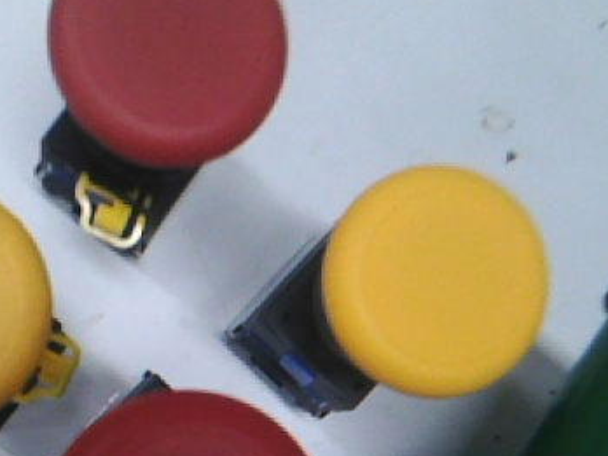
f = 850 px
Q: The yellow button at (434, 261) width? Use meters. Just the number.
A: 0.038
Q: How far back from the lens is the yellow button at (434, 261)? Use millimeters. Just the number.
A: 140
